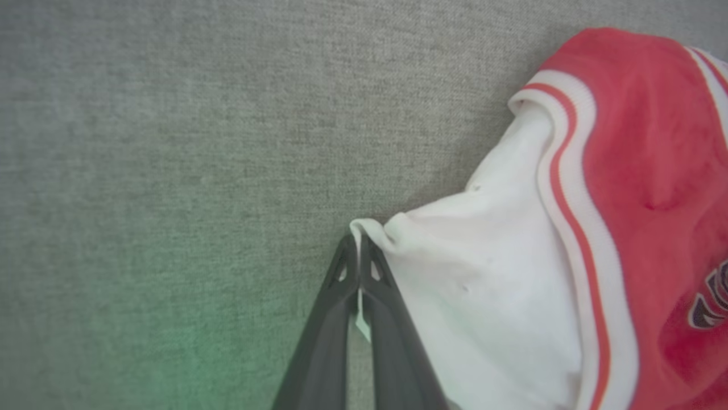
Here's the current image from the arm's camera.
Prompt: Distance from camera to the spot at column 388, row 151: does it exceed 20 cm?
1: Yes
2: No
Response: 2

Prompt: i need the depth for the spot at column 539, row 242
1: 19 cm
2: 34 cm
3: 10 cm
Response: 3

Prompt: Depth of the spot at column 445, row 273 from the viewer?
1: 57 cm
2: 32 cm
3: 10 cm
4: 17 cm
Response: 3

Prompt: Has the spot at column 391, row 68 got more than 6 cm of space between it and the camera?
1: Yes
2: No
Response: 1

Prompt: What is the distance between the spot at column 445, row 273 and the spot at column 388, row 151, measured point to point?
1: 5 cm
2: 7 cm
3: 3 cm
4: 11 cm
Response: 1

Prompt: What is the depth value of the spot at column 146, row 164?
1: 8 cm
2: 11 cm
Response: 1

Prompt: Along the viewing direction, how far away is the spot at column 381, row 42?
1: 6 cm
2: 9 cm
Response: 2

